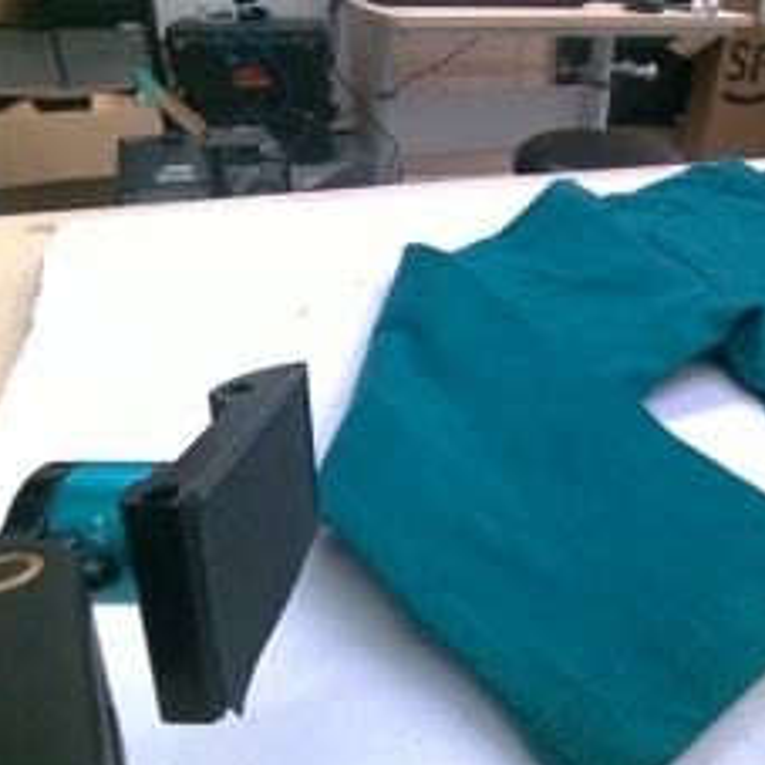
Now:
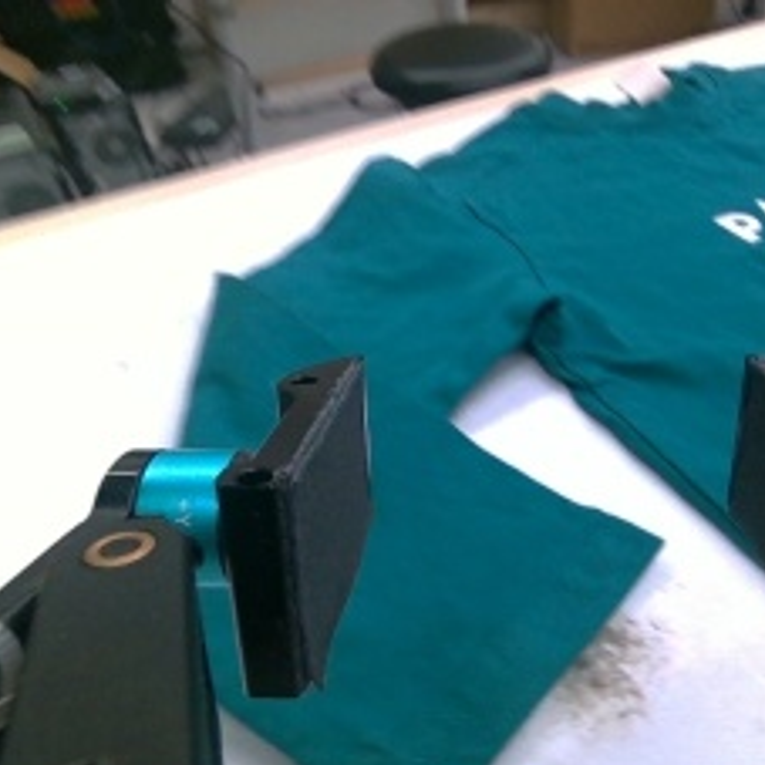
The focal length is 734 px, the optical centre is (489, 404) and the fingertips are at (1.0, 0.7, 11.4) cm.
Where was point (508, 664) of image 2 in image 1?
[717, 635]
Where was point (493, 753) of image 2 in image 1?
[706, 719]
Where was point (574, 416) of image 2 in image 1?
out of view
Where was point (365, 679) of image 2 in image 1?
[558, 620]
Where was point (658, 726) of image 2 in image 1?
out of view
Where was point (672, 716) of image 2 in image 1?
out of view
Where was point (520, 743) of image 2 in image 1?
[733, 720]
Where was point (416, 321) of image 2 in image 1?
[599, 319]
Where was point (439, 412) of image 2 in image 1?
[632, 395]
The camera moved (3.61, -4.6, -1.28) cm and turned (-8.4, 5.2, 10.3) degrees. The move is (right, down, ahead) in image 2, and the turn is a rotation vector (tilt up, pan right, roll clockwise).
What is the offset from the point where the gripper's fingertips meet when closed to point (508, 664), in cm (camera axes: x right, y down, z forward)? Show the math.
Same point in image 1: (717, 635)
Lens distortion: small
With the camera's turn undone = (717, 635) rotated by (8.4, -5.2, -10.3) degrees = (666, 482)
Shift in y = 482 - 664 = -182 px
Pixels from centre = 482 - 404 = 78 px
Depth = (focal length * move down - pixels from centre * move ahead) / shift = (734 * (-4.6) - 78 * (-1.28)) / (-182) = (-3376.4 - (-99.84)) / (-182) = -3276.56 / (-182) = 18.0 cm
Right of the camera = (x - centre x) * depth / focal length = (508 - 489) * 18.0 / 734 = 0.5 cm
Down from the camera = (y - centre y) * depth / focal length = (664 - 404) * 18.0 / 734 = 6.4 cm
From the fingertips = (right, down, depth) - fingertips = (0.5, 6.4, 18.0) - (1.0, 0.7, 11.4) = (-0.5, 5.7, 6.6) cm
Would closing now pinch that exact spot? no
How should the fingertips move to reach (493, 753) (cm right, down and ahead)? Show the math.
Same point in image 1: (706, 719)
Lens distortion: small
With the camera's turn undone = (706, 719) rotated by (8.4, -5.2, -10.3) degrees = (667, 559)
Shift in y = 559 - 753 = -194 px
Pixels from centre = 559 - 404 = 155 px
Depth = (focal length * move down - pixels from centre * move ahead) / shift = (734 * (-4.6) - 155 * (-1.28)) / (-194) = (-3376.4 - (-198.4)) / (-194) = -3178 / (-194) = 16.4 cm
Right of the camera = (x - centre x) * depth / focal length = (493 - 489) * 16.4 / 734 = 0.1 cm
Down from the camera = (y - centre y) * depth / focal length = (753 - 404) * 16.4 / 734 = 7.8 cm
From the fingertips = (right, down, depth) - fingertips = (0.1, 7.8, 16.4) - (1.0, 0.7, 11.4) = (-0.9, 7.1, 5.0) cm
Would closing now pinch that exact spot? no
